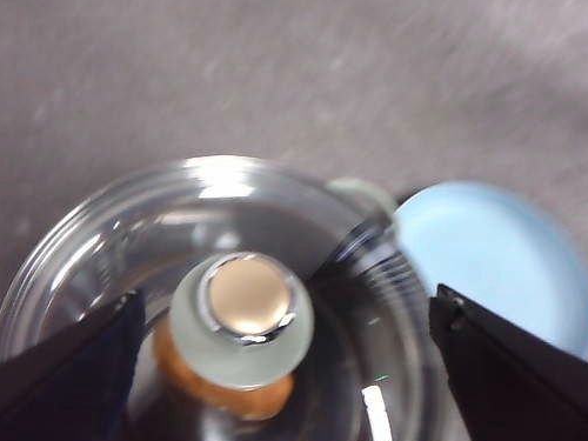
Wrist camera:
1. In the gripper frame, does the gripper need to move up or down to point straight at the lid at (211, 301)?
down
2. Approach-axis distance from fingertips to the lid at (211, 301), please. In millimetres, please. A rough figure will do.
~98 mm
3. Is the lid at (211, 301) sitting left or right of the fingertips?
left
